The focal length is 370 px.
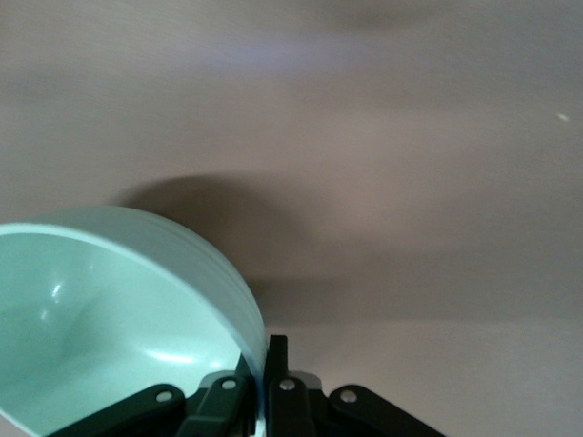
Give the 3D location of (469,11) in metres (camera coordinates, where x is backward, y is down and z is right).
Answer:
(-0.121, -0.068, 0.059)

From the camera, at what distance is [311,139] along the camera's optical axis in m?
0.149

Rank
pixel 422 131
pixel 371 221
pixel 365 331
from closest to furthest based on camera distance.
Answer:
1. pixel 422 131
2. pixel 371 221
3. pixel 365 331

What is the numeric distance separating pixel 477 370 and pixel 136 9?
0.756 feet

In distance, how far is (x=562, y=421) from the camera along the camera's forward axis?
0.204m

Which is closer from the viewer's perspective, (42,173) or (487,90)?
(487,90)

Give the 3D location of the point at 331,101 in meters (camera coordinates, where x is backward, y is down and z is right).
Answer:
(-0.141, -0.045, 0.015)

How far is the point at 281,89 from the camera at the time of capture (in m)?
0.141

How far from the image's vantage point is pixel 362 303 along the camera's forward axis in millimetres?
183

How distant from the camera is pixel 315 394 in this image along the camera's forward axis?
0.120 meters

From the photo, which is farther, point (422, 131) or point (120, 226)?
point (422, 131)

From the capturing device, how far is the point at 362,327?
191mm

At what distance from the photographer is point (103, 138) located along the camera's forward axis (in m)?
0.160

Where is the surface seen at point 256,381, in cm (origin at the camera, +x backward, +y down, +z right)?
(-12.6, 5.6, -1.2)

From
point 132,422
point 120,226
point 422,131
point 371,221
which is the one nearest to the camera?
point 132,422

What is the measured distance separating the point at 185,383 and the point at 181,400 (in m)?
0.077

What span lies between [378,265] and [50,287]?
0.147 m

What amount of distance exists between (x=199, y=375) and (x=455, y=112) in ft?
0.541

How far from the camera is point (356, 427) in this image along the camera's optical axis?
9.9cm

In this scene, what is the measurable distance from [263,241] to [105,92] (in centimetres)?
9.2

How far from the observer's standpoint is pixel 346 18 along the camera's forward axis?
12.7 centimetres

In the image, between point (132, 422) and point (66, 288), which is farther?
point (66, 288)

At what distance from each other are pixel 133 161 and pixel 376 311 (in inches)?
5.34
